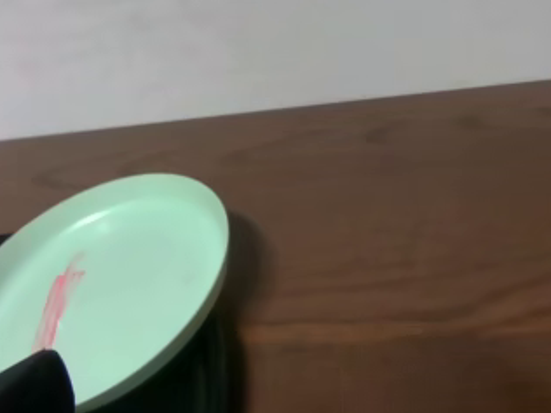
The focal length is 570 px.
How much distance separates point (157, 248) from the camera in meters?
0.402

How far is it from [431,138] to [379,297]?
0.693 feet

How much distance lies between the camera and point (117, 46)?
1.984ft

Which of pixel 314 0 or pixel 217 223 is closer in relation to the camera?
pixel 217 223

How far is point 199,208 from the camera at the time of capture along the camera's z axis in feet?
1.315

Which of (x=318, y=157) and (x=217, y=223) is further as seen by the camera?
(x=318, y=157)

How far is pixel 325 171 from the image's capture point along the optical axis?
1.613ft

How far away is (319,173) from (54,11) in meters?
0.329

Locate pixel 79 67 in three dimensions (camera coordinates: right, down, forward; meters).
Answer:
(-0.208, -0.150, 0.623)

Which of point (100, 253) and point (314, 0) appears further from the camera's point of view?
point (314, 0)

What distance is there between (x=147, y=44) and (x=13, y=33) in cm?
14.1

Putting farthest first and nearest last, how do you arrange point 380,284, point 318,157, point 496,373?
point 318,157 → point 380,284 → point 496,373

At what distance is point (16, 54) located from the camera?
62.3cm

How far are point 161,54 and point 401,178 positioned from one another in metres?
0.300

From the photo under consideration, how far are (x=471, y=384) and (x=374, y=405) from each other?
0.167ft

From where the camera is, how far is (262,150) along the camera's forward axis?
1.789 feet

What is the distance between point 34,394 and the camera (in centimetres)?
9.1

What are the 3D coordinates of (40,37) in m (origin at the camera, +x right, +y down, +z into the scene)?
(-0.243, -0.177, 0.609)

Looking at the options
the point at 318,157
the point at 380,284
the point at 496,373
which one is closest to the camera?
the point at 496,373

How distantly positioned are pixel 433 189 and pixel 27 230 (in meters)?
0.303

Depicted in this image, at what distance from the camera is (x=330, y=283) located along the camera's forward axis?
37.0 centimetres

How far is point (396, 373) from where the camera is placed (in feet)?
0.981

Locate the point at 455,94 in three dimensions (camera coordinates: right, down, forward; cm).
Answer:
(19.1, -11.8, 57.7)
